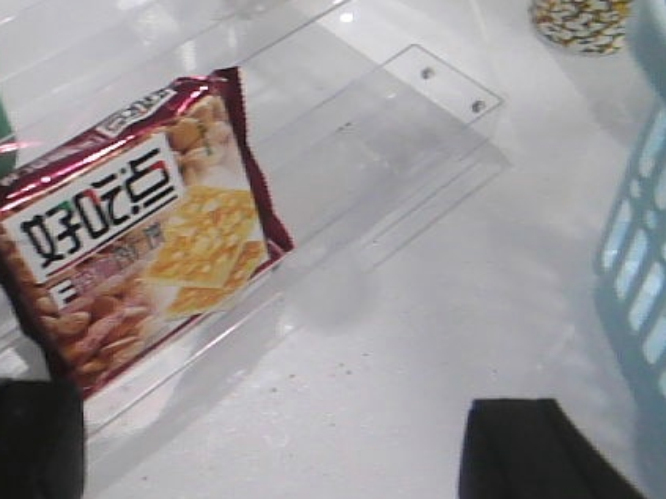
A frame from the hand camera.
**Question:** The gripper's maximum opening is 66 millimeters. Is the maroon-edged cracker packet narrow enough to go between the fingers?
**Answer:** No.

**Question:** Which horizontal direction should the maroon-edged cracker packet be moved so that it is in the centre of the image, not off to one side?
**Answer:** Right.

